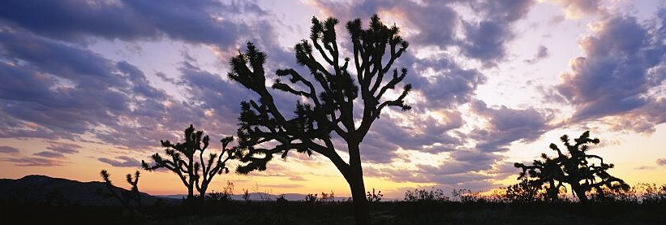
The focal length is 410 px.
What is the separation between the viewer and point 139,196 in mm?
25728

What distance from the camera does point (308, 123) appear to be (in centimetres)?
1518

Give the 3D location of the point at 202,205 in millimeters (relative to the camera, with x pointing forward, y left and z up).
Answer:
(28572, 8867, -6367)

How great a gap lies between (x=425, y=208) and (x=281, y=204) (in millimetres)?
12213

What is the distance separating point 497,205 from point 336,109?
10.0 metres

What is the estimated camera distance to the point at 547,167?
811 inches

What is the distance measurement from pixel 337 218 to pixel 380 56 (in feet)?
31.9

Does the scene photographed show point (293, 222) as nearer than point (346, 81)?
No

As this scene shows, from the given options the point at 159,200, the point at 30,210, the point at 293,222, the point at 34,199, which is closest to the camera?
the point at 30,210

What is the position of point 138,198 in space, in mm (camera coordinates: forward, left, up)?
(25714, 11795, -5231)

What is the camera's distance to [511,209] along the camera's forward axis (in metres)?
17.4

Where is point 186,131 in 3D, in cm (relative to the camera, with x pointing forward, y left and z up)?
(3007, 1040, -139)

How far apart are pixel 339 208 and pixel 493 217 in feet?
35.4

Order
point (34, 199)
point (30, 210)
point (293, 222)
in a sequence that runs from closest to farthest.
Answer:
point (30, 210) < point (34, 199) < point (293, 222)

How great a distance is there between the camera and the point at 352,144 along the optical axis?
14.8 m

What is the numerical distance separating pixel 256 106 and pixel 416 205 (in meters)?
10.3

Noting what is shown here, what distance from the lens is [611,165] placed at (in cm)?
1998

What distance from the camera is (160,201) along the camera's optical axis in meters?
29.7

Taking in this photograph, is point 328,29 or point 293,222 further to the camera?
point 293,222

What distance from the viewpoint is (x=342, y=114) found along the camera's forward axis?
15.1 meters

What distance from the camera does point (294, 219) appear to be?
2116 centimetres

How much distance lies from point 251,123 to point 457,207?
36.6ft
